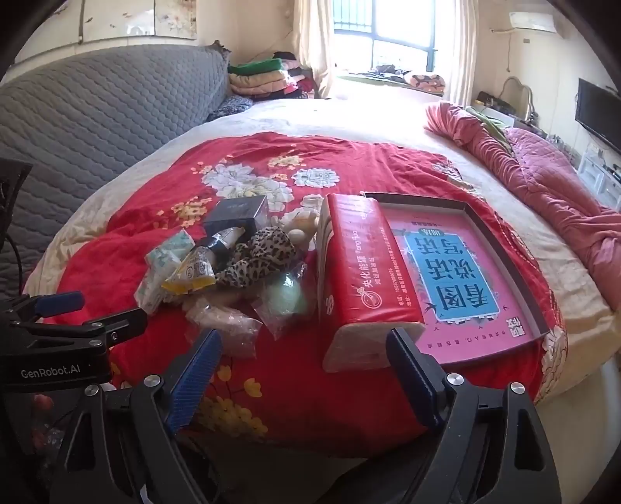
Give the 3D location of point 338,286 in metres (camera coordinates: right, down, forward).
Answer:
(0.025, 0.016, 0.184)

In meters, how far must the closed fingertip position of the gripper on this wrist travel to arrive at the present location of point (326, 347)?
0.071

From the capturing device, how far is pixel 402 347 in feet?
0.315

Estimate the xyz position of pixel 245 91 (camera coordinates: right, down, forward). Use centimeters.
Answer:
(-48.8, -140.0, 150.6)

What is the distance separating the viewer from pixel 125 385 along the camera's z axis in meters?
0.207

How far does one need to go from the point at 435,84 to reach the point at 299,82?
5.752 ft

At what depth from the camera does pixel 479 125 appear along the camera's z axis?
708 mm

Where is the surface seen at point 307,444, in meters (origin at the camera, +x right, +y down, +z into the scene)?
(0.002, 0.184, 0.195)

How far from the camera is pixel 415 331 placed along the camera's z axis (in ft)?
0.541

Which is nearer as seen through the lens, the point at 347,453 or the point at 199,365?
the point at 199,365

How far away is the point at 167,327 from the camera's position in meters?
0.239

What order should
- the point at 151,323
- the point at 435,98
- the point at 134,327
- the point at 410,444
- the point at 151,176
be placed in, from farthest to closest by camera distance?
the point at 435,98 > the point at 151,176 > the point at 151,323 > the point at 410,444 > the point at 134,327

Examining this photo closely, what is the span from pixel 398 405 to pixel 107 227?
609 millimetres

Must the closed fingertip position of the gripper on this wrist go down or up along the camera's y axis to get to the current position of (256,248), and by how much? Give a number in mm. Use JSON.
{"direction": "up", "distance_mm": 55}

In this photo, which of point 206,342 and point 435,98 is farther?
point 435,98

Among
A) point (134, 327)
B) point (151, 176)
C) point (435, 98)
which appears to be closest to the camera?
point (134, 327)

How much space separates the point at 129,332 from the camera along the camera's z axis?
115 millimetres

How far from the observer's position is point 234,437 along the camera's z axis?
20.4 cm

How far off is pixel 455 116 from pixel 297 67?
196.7cm

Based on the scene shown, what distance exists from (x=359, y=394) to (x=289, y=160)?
549 mm

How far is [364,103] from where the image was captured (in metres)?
1.452

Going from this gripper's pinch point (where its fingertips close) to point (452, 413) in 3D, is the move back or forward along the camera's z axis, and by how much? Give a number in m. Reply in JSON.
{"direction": "back", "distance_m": 0.076}

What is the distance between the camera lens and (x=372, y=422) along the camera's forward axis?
0.616ft

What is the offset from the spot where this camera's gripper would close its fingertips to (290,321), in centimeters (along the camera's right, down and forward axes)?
(-1.6, 1.8, 10.1)

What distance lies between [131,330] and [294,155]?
0.594m

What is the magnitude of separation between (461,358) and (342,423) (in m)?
0.145

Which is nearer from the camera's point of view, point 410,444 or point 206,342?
point 206,342
